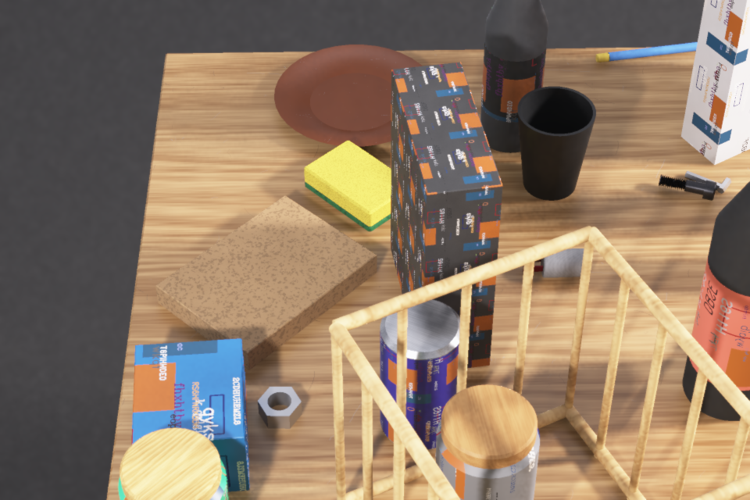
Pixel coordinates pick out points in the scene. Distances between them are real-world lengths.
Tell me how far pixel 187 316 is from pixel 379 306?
0.327 metres

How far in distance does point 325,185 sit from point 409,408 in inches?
12.56

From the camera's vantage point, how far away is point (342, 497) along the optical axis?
4.039 ft

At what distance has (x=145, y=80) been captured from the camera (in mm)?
3107

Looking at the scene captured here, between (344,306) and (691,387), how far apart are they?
318 millimetres

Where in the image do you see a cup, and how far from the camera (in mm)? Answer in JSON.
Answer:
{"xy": [553, 152], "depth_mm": 1453}

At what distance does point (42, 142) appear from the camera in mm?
2970

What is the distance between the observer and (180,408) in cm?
123.2

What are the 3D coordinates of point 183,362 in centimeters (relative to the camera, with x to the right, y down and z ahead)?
(-15.7, 9.2, 126.7)

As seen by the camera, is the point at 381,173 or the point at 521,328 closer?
the point at 521,328

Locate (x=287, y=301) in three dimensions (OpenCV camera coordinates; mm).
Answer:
(-78, 46, 1379)

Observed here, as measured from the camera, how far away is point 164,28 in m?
3.231

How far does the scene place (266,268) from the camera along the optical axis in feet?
4.620

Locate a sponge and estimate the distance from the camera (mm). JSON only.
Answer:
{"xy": [352, 184], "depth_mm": 1486}

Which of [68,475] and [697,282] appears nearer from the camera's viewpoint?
[697,282]

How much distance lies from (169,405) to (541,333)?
34.8 centimetres

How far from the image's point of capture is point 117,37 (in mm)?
3208

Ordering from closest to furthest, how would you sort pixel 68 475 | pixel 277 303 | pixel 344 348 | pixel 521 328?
pixel 344 348 < pixel 521 328 < pixel 277 303 < pixel 68 475

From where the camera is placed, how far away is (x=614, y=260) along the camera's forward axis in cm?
113.7
